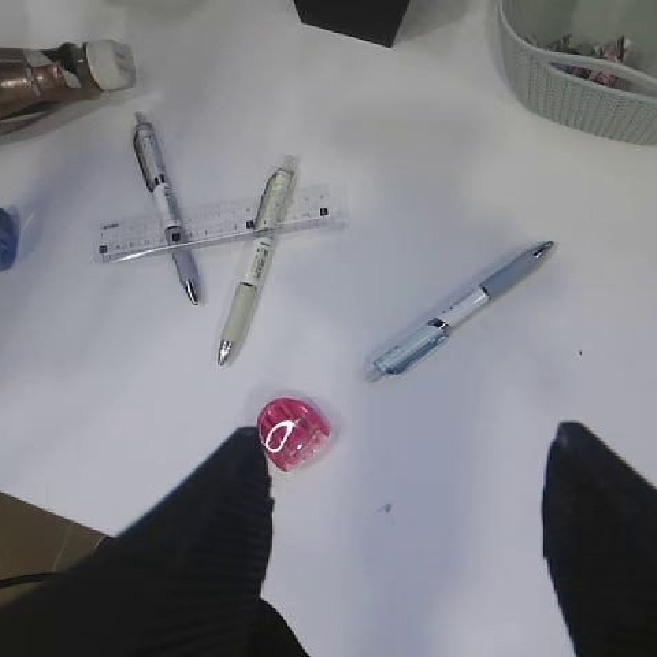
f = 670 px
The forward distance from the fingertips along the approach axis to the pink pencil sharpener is 23.8 cm.
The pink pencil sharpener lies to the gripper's left.
